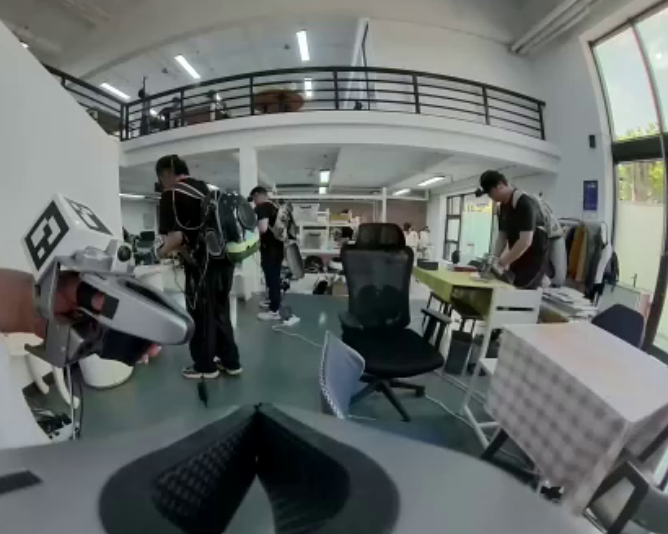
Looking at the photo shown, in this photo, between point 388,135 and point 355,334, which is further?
point 388,135

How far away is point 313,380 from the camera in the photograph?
1.767 m

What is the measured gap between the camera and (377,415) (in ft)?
4.719

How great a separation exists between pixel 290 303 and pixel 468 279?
7.635ft

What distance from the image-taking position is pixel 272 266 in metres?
2.688

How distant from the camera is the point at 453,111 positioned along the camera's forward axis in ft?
12.400

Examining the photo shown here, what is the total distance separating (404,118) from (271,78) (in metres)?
2.258

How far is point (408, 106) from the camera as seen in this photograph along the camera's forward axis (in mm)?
3769

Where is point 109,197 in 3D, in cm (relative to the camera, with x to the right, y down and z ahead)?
(-211.3, -74.9, 172.8)

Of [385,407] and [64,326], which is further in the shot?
[385,407]

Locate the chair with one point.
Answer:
(339, 373)

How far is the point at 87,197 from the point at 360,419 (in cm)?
275.3

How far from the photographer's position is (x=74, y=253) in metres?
0.133

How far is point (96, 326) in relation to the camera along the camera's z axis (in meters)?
0.160

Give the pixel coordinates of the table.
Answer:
[590,380]

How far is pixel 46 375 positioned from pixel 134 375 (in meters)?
0.781

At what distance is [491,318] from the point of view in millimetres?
1375

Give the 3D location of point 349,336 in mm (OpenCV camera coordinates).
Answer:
(96, 389, 1389)

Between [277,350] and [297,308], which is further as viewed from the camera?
[297,308]
